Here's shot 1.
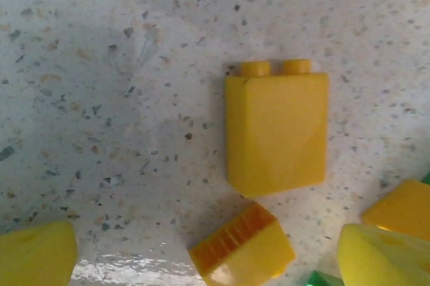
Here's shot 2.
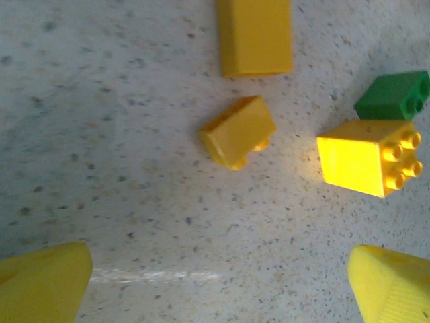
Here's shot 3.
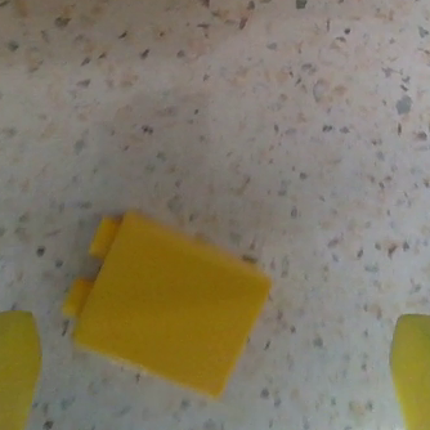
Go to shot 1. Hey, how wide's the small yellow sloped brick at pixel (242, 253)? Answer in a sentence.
It's about 3 centimetres across.

